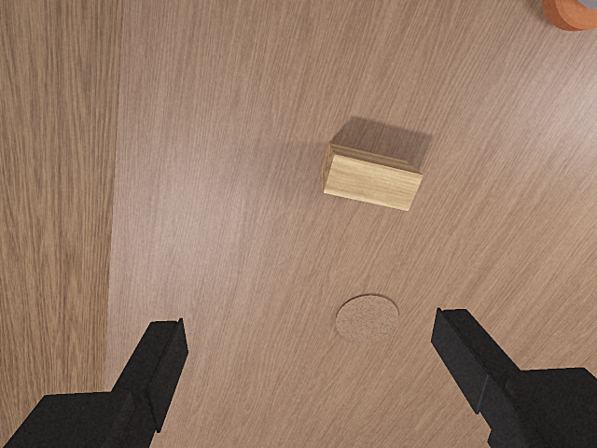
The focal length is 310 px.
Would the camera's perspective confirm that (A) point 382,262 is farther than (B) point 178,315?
No

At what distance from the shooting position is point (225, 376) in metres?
0.539

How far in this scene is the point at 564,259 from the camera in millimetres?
445

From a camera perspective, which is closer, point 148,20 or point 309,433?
point 148,20

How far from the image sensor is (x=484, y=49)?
0.327 meters

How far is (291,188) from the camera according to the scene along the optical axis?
39.0 centimetres

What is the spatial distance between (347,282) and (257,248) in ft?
0.458

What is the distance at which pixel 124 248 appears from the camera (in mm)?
425

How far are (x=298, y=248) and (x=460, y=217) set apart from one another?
0.217 meters

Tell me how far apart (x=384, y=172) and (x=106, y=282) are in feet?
4.173

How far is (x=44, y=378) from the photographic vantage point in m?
1.467

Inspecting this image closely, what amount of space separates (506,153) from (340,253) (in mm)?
236

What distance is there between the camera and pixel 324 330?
1.630 ft

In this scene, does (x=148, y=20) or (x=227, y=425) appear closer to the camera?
(x=148, y=20)

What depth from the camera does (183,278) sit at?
0.448 meters

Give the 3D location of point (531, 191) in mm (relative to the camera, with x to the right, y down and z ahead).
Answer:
(296, -41, 398)

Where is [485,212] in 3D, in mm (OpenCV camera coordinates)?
(245, -15, 410)
